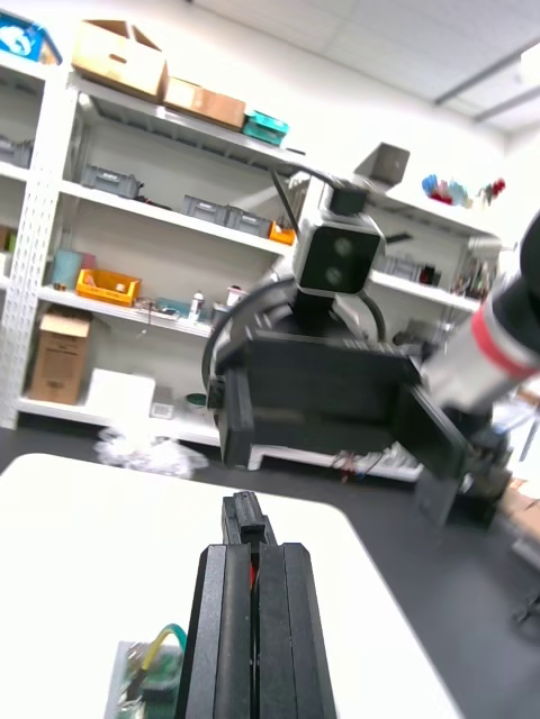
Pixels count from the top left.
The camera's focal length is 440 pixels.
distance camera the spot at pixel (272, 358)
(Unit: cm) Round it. 24 centimetres.
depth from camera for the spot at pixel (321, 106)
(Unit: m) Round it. 2.72 metres.
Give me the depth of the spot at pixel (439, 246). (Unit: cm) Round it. 308 centimetres.
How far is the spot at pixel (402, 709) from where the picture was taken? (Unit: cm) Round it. 57 centimetres.
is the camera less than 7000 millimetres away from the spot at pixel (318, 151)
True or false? True.
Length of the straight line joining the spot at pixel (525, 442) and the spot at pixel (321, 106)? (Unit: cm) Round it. 250 centimetres.
